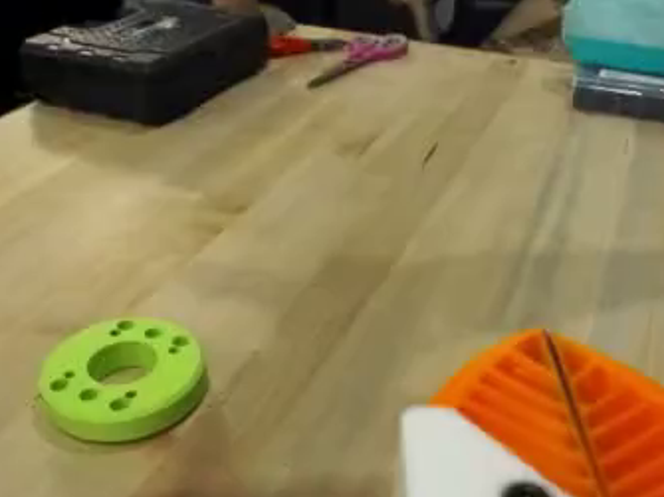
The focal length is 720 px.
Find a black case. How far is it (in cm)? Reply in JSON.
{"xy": [133, 70], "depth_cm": 68.7}
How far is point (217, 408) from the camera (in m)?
0.403
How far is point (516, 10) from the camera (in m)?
1.539
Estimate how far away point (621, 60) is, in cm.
76.4
